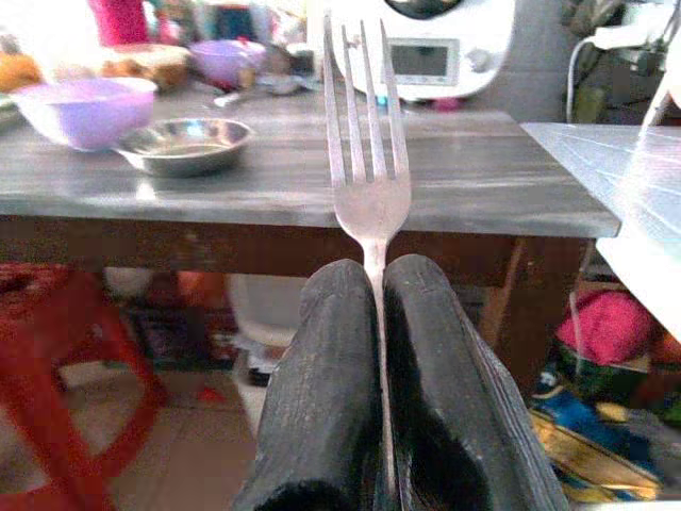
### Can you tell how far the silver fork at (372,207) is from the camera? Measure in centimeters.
The depth of the silver fork at (372,207) is 11.8 centimeters.

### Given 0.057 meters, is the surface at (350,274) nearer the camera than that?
no

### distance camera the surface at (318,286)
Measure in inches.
From where the picture was taken, the surface at (318,286) is about 3.3 inches away.

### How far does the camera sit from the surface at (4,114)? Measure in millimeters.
From the lens, the surface at (4,114) is about 574 millimeters away.

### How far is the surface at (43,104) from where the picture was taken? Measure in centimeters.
Along the camera's viewing axis, the surface at (43,104) is 43.0 centimeters out.

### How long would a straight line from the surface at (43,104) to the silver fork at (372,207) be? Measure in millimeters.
The distance of the surface at (43,104) from the silver fork at (372,207) is about 459 millimeters.

